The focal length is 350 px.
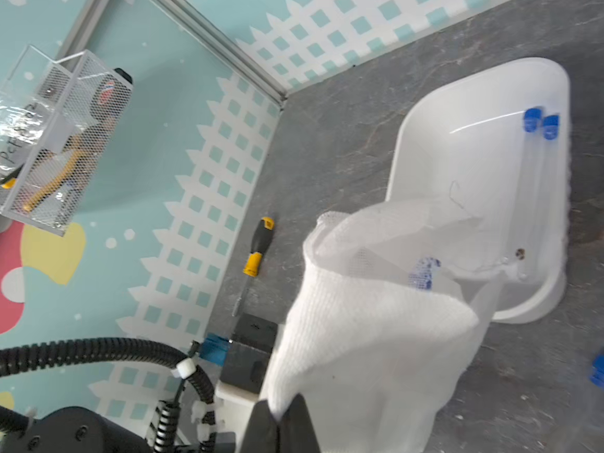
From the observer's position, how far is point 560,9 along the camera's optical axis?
43.6cm

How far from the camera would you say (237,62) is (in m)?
0.818

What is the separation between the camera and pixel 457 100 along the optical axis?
428 millimetres

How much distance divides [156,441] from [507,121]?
0.448 metres

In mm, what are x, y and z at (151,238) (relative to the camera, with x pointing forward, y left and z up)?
(711, 319, -23)

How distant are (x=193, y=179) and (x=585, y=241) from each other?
0.673 metres

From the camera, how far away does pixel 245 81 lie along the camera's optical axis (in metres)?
0.861

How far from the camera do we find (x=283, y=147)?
76.6 centimetres

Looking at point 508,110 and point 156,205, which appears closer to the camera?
point 508,110

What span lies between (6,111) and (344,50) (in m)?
0.608

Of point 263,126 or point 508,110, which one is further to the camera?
point 263,126

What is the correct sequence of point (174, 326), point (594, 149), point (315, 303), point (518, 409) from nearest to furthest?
point (315, 303)
point (518, 409)
point (594, 149)
point (174, 326)

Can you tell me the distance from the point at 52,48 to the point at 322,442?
74.9 cm

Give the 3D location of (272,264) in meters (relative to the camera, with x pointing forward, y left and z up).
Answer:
(0.634, 0.056, -0.065)

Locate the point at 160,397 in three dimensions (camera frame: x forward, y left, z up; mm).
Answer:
(729, 308, -343)

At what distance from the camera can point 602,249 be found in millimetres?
321

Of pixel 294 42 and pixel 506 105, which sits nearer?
pixel 506 105

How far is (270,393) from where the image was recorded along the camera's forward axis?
0.089 m

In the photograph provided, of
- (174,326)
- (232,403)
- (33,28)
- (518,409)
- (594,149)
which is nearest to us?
(232,403)

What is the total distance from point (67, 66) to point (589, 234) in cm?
70.8

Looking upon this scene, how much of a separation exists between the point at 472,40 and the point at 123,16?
62.7 centimetres

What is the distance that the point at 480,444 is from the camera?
323 mm

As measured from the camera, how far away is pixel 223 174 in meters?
0.824
